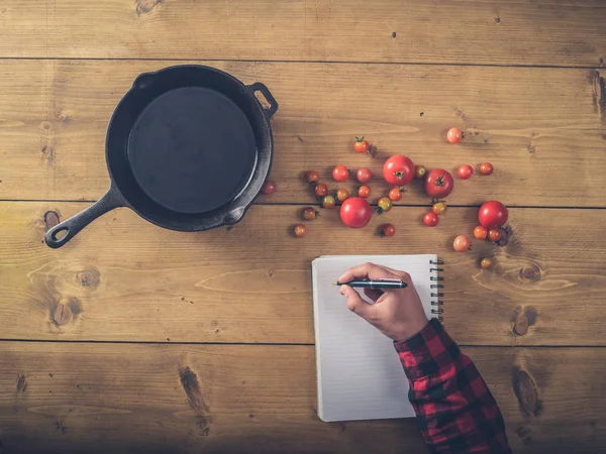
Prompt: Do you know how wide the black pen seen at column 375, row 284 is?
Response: 1.2 centimetres

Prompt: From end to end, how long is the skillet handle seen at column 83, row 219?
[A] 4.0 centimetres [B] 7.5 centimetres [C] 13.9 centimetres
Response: C

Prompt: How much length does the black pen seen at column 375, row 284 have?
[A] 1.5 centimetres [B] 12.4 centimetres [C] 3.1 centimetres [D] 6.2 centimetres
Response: B

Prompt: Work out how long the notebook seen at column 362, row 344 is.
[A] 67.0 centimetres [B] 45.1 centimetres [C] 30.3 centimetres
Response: C

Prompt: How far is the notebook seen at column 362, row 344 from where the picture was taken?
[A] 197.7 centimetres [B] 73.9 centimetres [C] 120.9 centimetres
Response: C

